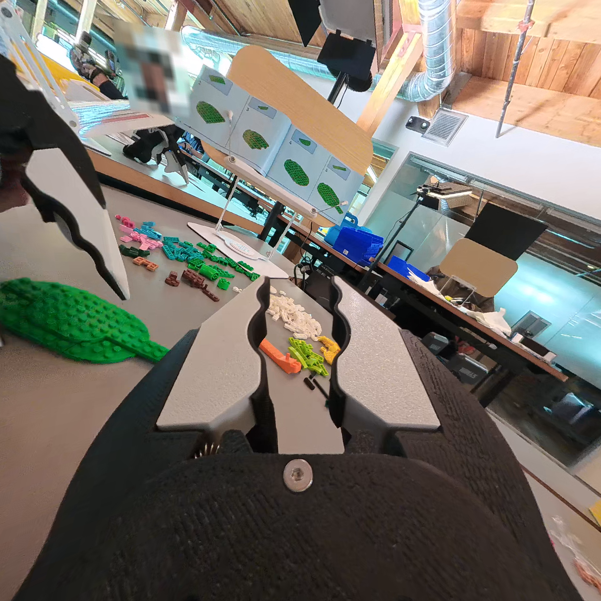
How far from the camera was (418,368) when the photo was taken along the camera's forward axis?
78 mm

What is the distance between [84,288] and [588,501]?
2.541ft

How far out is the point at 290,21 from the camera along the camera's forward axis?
422.3 cm

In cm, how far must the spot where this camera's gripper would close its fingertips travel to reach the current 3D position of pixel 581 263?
440.5

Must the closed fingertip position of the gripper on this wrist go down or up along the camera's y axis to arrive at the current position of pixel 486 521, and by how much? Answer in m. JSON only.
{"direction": "down", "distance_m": 0.052}

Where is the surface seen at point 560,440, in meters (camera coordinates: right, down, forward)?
(3.094, 1.673, 3.004)

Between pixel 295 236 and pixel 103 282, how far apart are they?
6.704 ft

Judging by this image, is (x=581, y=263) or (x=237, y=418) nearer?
(x=237, y=418)

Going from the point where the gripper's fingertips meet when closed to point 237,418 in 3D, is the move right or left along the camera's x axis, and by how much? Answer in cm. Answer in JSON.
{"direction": "left", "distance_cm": 1.7}

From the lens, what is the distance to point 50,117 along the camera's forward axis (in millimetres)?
158

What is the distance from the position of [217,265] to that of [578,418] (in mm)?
4433

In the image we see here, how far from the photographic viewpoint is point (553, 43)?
8.026ft

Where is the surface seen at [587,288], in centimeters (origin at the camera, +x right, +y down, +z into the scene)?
(327.1, -13.7, 287.5)

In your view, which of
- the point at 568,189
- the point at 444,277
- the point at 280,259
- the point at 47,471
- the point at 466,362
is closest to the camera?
the point at 47,471

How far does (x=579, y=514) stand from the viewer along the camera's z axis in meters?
0.364

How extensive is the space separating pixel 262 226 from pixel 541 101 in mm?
4117

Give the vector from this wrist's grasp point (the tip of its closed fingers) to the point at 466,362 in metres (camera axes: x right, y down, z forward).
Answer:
(0.296, 0.124, 0.297)

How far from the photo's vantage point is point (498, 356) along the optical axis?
1.428 meters

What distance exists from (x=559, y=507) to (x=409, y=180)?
4370 millimetres

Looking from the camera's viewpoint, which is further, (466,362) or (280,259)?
(280,259)

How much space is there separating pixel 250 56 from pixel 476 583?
692 mm

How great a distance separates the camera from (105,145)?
582 mm

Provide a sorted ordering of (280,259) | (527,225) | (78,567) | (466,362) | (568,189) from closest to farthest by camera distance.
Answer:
(78,567) < (466,362) < (280,259) < (527,225) < (568,189)

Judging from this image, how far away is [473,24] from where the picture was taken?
232.6 cm

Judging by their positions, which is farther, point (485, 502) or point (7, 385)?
point (7, 385)

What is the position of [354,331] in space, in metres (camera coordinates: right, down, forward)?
(0.020, 0.012, 0.093)

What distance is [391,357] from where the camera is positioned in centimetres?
8.2
